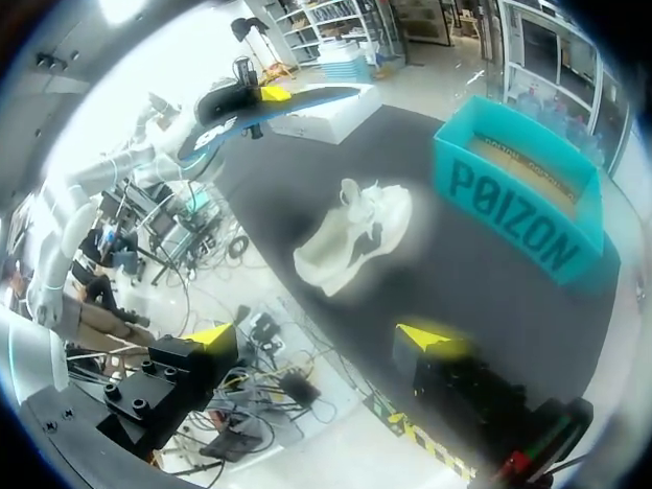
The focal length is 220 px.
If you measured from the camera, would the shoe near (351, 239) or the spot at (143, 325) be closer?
The shoe near (351, 239)

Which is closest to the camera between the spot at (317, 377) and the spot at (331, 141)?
The spot at (331, 141)

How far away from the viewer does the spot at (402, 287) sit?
400 mm

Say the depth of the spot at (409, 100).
2019 mm

